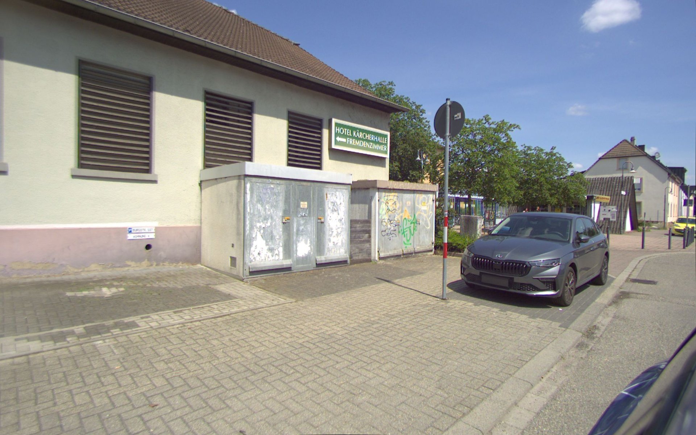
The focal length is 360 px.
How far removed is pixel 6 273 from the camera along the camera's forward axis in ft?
20.4

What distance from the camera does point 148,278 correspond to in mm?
6698

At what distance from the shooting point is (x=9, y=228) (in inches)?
249

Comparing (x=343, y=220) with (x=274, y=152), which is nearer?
(x=343, y=220)

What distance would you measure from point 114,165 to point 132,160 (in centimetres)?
35

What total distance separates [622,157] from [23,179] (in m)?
60.4

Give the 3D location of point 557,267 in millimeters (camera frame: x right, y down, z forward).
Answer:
(3286, 805, 5524)

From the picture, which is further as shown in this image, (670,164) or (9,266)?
(670,164)

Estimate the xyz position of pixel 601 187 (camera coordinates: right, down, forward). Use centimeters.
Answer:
(2015, -197, 2811)

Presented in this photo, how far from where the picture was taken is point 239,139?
932 centimetres

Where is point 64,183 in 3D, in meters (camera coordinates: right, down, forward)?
(-5.30, -0.55, 6.85)

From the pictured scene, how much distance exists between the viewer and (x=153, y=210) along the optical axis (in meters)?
7.94

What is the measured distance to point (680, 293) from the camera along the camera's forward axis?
6750 millimetres

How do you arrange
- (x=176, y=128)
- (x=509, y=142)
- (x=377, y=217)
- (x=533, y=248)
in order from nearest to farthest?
(x=533, y=248) → (x=176, y=128) → (x=377, y=217) → (x=509, y=142)

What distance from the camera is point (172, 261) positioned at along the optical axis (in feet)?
26.7

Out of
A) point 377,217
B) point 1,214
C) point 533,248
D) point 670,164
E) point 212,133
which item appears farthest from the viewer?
point 670,164

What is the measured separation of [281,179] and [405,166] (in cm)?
1585

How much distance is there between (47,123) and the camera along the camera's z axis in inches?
261

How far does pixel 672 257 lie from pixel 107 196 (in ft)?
54.2

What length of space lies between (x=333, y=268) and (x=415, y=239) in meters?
3.43

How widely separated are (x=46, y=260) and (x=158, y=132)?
3175 millimetres

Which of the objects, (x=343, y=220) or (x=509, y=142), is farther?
(x=509, y=142)

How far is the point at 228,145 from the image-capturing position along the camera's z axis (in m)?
9.18
